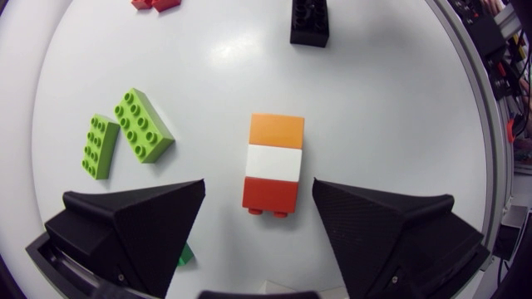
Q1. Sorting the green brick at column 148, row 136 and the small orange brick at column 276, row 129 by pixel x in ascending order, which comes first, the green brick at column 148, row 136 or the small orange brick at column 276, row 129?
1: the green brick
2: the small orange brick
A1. 1

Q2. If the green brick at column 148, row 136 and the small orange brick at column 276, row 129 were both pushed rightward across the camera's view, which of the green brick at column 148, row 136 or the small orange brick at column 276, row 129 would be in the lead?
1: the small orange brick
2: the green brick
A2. 1

